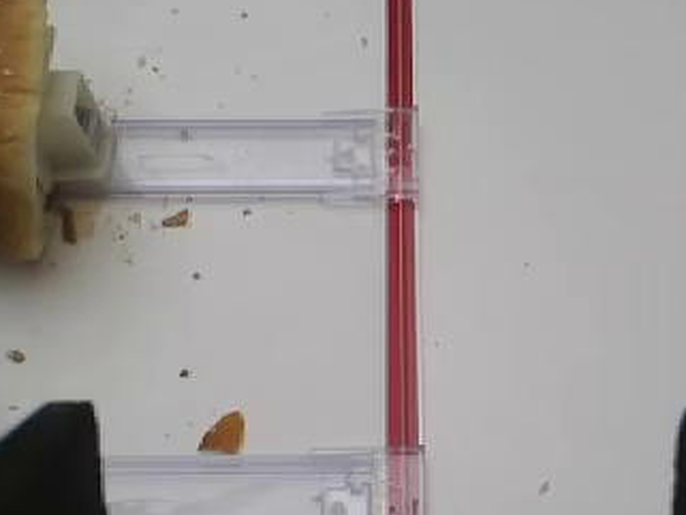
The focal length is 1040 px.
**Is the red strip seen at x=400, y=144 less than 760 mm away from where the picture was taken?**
Yes.

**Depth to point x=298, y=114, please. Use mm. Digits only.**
403

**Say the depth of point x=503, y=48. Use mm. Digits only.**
414

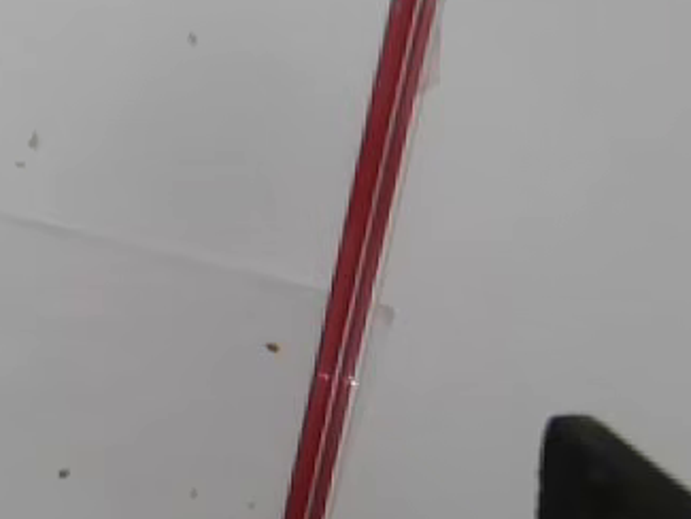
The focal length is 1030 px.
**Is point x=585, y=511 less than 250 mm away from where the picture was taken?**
Yes.

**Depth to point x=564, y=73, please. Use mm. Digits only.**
257

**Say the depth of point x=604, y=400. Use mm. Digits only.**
280

